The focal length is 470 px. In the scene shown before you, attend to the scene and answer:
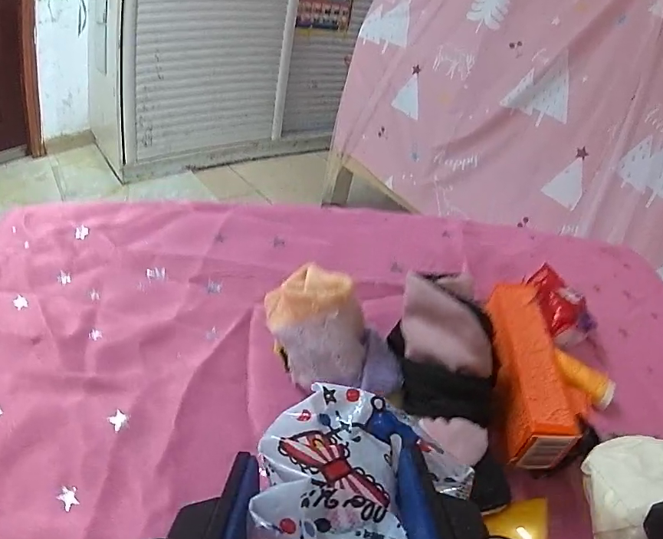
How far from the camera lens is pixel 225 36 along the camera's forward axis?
1.77m

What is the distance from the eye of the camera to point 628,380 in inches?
10.20

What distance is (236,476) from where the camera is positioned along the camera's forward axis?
10.0 centimetres

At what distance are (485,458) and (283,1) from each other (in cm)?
209.5

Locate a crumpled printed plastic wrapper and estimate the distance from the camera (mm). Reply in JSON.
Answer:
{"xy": [332, 516], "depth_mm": 94}

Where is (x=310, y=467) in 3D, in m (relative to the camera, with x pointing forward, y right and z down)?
(0.103, -0.005, 0.046)

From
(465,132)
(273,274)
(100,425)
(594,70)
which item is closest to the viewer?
(100,425)

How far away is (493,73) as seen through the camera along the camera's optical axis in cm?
124.6

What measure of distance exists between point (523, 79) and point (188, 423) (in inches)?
51.97

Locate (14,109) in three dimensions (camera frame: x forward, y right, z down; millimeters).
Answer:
(1863, -1548, -871)

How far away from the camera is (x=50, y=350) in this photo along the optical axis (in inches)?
7.97

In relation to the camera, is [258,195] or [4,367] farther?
[258,195]

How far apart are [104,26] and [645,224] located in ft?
6.55

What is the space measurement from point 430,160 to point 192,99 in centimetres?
105.5

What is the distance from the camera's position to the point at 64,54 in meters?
1.84

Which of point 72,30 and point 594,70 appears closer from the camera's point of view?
point 594,70

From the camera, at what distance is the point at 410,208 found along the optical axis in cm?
155.0

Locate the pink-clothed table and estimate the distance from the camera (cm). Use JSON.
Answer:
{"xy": [56, 378], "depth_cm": 19.0}

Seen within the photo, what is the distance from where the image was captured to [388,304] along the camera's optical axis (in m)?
0.27
